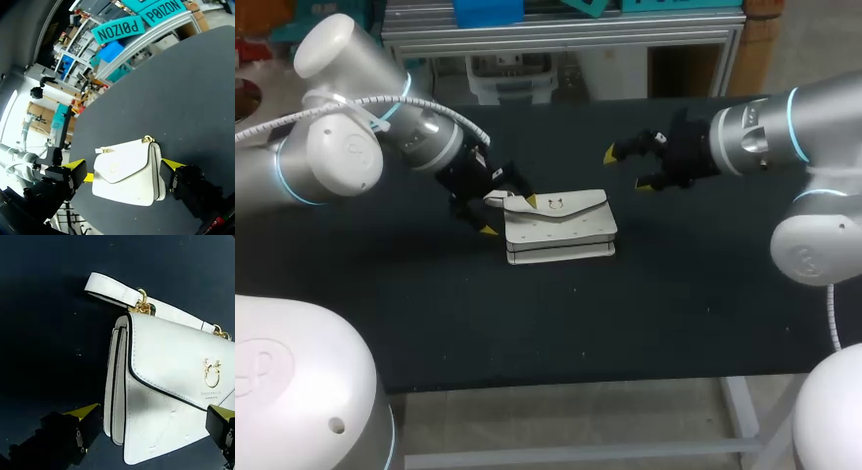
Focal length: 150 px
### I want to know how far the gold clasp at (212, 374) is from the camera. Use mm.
about 150 mm

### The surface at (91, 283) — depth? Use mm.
about 119 mm

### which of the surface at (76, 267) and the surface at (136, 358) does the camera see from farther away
the surface at (76, 267)

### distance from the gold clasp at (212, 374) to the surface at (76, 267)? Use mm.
about 196 mm

